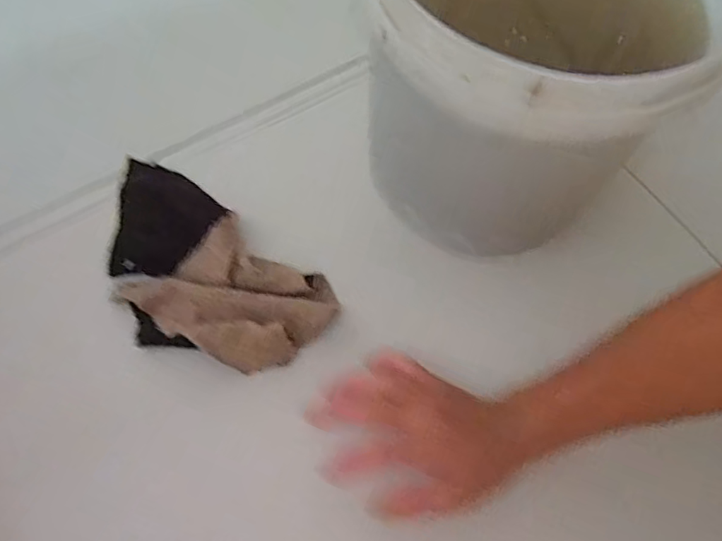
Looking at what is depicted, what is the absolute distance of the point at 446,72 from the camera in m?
0.31

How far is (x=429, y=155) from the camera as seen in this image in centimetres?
43.2

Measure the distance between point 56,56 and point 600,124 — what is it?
1.05m

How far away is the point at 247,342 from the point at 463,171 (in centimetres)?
21.8

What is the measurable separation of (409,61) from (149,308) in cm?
28.0

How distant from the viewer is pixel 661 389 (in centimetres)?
32.8

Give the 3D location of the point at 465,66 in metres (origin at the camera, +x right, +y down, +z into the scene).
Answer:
(0.056, -0.110, 0.295)

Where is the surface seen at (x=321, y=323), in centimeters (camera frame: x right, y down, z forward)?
(-3.3, 4.4, 45.4)

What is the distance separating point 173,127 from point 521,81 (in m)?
0.98

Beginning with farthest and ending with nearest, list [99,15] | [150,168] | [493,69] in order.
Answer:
[99,15] → [150,168] → [493,69]

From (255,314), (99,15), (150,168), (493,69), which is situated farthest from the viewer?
(99,15)

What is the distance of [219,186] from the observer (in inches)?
21.26

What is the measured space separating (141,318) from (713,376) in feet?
1.34

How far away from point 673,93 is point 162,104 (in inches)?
39.87

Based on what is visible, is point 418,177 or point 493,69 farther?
point 418,177

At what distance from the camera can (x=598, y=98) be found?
290 mm

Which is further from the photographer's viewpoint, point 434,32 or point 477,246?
point 477,246

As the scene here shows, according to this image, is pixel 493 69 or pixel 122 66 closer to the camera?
pixel 493 69

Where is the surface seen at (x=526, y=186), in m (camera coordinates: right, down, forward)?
(0.134, -0.068, 0.441)

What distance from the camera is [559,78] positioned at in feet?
0.92

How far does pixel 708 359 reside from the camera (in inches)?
12.35

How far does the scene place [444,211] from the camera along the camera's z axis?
1.524ft

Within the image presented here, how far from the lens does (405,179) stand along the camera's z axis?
0.45 m
